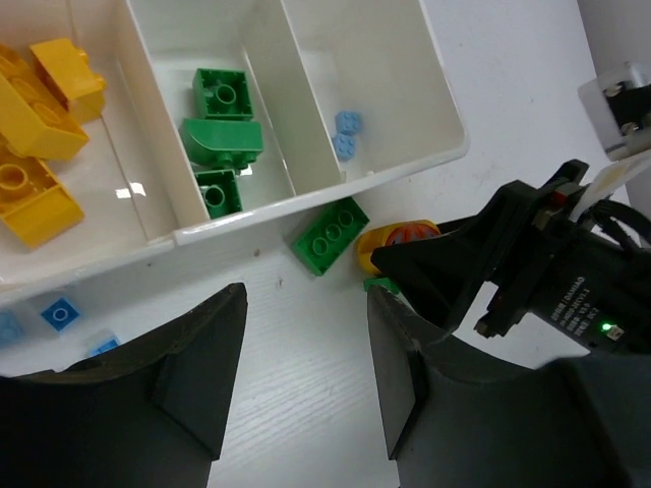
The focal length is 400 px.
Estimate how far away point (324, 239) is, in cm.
29.1
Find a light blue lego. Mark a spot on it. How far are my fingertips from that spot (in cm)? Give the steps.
Where the fingertips would meet: pixel (311, 293), depth: about 14.9 cm
Light blue lego: pixel (349, 121), depth: about 31.4 cm
Forward = object depth - fingertip depth = 31.4 - 14.9 = 16.5 cm
Right of the fingertips: about 2.3 cm
Down from the fingertips: about -11.8 cm
Total distance = sqrt(forward^2 + right^2 + down^2) = sqrt(16.5^2 + 2.3^2 + (-11.8)^2) = 20.4 cm
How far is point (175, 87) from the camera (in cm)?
26.0
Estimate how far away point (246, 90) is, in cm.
25.9
